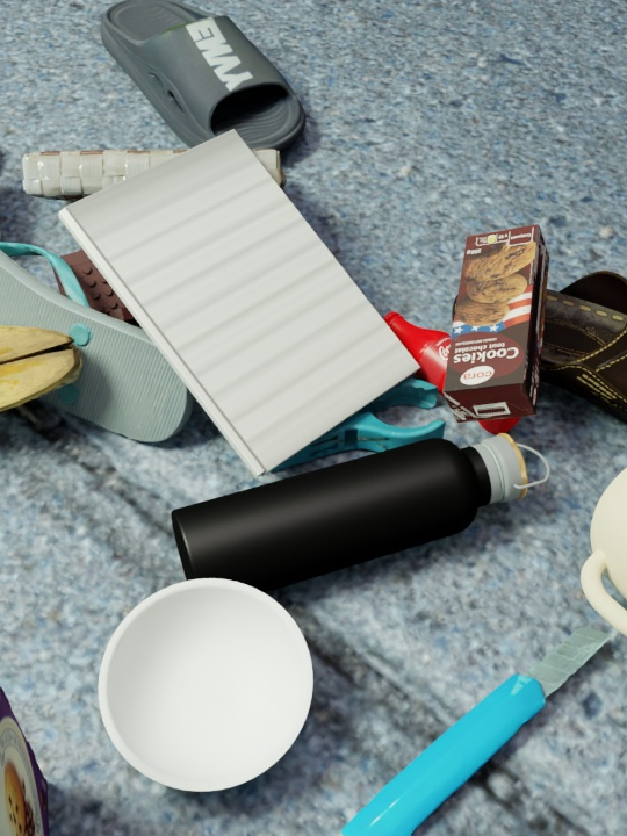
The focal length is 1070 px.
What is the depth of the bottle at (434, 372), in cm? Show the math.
Edges: (393, 311), (497, 434)
True span ≈ 11.1 cm
Apparent span = √((497 - 393)² + (434 - 311)²) = 161 px
Depth = focal length × true span / apparent span = 1070 × 11.1 / 161 = 73.8 cm
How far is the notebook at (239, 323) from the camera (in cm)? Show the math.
Edges: (143, 171), (336, 426)
True span ≈ 20.8 cm
Apparent span = √((336 - 143)² + (426 - 171)²) = 320 px
Depth = focal length × true span / apparent span = 1070 × 20.8 / 320 = 69.5 cm
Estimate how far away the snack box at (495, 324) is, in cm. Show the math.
Edges: (501, 230), (486, 424)
True span ≈ 12.8 cm
Apparent span = √((501 - 486)² + (424 - 230)²) = 195 px
Depth = focal length × true span / apparent span = 1070 × 12.8 / 195 = 70.2 cm
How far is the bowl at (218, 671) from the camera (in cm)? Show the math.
Edges: (97, 684), (313, 684)
True span ≈ 11.6 cm
Apparent span = 313 - 97 = 216 px
Depth = focal length × true span / apparent span = 1070 × 11.6 / 216 = 57.5 cm
